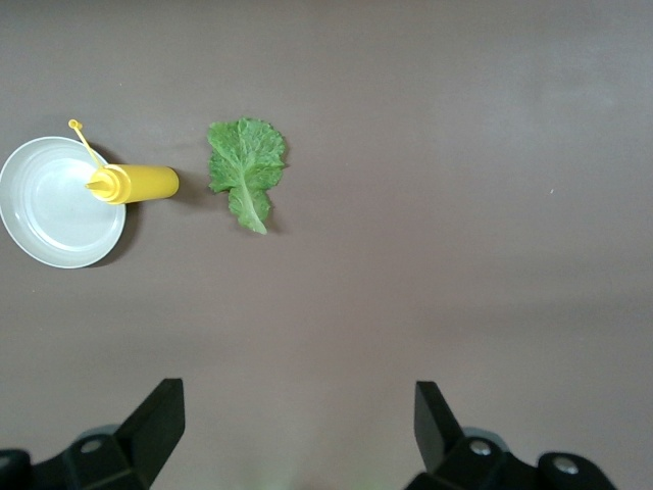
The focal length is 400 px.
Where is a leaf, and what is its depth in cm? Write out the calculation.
Position in the image: (246, 165)
Opposite edges: (241, 224), (247, 118)
Size in the image = sqrt((247 - 241)**2 + (224 - 118)**2) = 106 px
Physical size ~ 15.3 cm
Distance from the camera = focal length * physical size / size in the image = 400 * 15.3 / 106 = 57.7 cm
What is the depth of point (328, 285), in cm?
61.0
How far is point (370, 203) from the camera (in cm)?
58.6
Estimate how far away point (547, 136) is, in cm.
55.5
